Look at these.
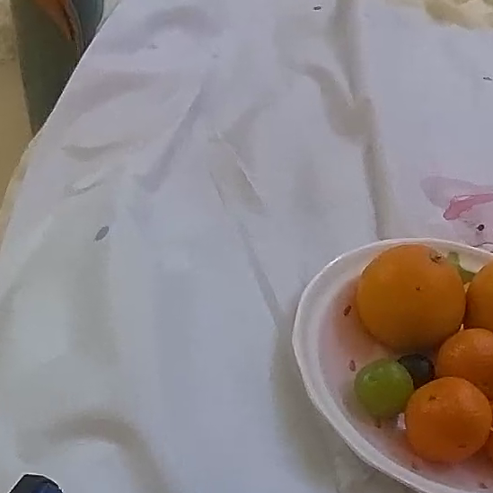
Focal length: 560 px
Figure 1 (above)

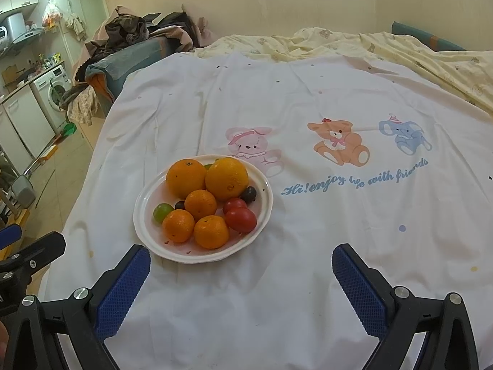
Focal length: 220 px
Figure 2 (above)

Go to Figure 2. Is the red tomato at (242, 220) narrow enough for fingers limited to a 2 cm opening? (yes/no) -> No
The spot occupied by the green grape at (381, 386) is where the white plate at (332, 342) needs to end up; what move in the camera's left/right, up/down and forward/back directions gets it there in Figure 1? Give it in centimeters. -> Right by 2.3 cm, down by 2.1 cm and back by 3.5 cm
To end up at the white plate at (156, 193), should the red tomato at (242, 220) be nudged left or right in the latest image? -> Left
